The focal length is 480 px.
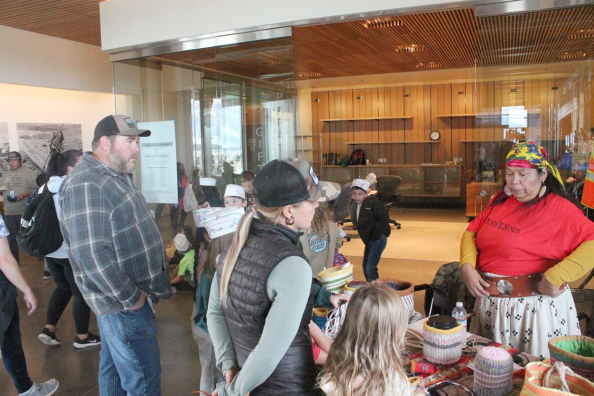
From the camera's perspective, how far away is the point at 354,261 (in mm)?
7160

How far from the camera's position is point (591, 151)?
4.04 metres

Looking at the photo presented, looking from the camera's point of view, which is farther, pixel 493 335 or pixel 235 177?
pixel 235 177

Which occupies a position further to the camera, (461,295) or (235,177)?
(235,177)

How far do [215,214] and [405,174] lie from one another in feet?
34.9

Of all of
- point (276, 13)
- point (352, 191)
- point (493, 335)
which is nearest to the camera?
point (493, 335)

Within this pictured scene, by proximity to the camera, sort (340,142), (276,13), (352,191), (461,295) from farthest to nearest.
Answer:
(340,142) > (352,191) > (276,13) > (461,295)

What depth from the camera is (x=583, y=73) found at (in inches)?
167

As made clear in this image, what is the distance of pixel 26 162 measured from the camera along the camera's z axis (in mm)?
9203

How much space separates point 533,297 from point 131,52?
4274mm

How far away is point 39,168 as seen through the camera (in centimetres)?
948

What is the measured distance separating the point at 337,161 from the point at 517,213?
11.4 metres

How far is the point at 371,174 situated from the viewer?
6785 millimetres

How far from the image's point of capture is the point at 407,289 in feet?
7.33

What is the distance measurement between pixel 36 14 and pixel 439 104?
34.2 ft

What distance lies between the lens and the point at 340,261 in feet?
12.7

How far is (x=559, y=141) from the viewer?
4.38m

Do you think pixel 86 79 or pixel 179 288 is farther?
pixel 86 79

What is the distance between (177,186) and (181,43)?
1374 mm

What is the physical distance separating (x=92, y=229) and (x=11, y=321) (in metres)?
1.33

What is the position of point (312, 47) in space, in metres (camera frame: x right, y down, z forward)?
(0.22, -2.05, 6.52)

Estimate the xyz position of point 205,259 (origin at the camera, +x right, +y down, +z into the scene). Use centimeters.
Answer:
(-52, 34, 271)

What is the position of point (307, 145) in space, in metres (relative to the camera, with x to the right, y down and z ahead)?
(0.33, -1.58, 14.39)
